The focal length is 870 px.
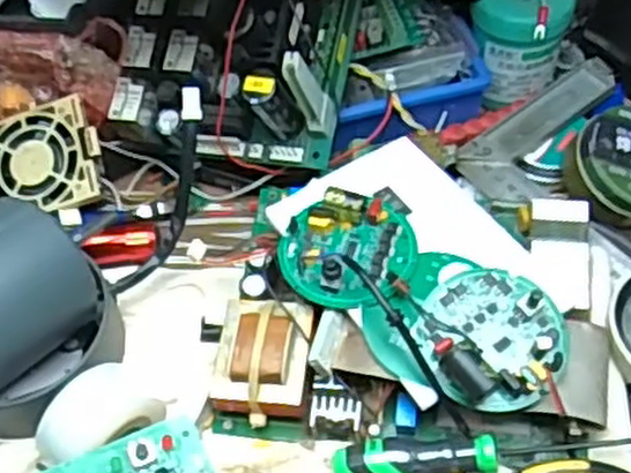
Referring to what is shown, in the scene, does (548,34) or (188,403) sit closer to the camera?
(188,403)

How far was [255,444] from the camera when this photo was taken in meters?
0.446

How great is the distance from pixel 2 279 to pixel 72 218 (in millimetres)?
86

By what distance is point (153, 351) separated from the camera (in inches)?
18.93

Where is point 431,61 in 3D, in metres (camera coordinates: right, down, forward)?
(0.070, -0.106, 0.534)

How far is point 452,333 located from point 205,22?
9.02 inches

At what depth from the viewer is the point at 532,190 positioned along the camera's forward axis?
0.518m

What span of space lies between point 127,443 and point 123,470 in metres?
0.012

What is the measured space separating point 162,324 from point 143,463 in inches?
4.76

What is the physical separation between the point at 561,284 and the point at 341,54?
0.183 m

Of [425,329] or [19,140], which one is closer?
[425,329]

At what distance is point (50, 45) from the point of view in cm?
49.8

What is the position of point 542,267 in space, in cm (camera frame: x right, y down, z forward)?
(11.9, 1.6, 46.0)

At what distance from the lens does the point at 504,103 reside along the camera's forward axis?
0.577 m

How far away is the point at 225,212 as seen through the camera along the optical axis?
1.818 feet

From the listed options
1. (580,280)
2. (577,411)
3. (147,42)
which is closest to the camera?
(577,411)

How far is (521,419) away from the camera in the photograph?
0.438 metres

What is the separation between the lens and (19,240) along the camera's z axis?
16.66 inches

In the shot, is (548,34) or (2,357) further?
(548,34)

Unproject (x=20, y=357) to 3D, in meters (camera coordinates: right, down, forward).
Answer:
(-0.149, 0.061, 0.429)

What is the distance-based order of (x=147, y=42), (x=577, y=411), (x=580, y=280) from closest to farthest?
1. (x=577, y=411)
2. (x=580, y=280)
3. (x=147, y=42)

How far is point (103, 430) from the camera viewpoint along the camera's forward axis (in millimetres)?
412

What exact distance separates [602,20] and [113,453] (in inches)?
16.97
